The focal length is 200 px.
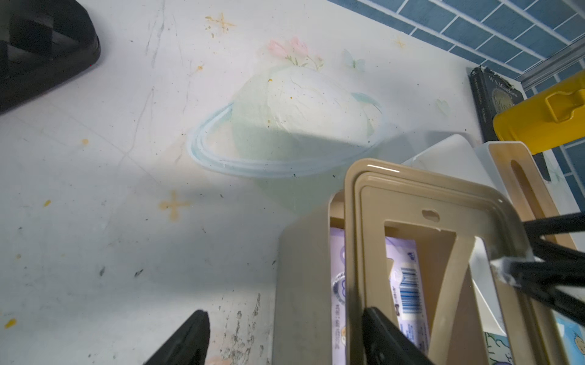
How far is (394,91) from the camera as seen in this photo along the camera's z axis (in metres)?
0.34

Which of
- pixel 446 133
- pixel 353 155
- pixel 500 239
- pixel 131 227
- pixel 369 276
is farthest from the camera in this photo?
pixel 446 133

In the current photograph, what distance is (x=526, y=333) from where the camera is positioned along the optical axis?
4.51 inches

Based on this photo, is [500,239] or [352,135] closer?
[500,239]

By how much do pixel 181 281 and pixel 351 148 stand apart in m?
0.23

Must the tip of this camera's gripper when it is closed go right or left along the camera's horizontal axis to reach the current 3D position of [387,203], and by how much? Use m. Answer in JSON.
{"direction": "right", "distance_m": 0.059}

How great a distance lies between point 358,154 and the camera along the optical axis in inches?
10.50

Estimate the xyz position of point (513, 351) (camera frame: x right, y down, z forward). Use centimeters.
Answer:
(12.2, 7.8, 10.9)

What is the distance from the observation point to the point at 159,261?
0.16 meters

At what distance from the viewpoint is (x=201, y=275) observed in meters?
0.17

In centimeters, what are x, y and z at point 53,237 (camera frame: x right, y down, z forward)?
(-16.1, 2.7, 14.2)

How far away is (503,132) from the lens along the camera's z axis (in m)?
0.37

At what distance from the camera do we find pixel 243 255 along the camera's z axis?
0.598 feet

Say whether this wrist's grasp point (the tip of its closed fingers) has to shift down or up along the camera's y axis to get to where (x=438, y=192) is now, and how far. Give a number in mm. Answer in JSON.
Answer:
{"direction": "up", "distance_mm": 52}

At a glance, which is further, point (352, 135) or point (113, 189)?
point (352, 135)

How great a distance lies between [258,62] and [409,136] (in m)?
0.24

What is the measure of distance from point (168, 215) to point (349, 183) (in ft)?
0.48

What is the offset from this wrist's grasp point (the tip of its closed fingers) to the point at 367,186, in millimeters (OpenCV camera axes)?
(47, -55, 23)

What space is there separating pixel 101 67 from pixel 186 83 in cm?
6.8

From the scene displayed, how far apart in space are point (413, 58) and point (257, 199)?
0.41m

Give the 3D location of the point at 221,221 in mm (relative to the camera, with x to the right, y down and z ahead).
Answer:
(-58, 22, 184)

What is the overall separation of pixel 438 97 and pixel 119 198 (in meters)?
0.50

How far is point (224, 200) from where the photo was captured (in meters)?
0.19

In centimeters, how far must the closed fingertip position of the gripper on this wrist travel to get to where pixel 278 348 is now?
8.9

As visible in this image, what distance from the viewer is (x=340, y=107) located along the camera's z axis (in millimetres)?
279

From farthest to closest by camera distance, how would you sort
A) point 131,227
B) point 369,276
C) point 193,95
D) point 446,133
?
point 446,133, point 193,95, point 131,227, point 369,276
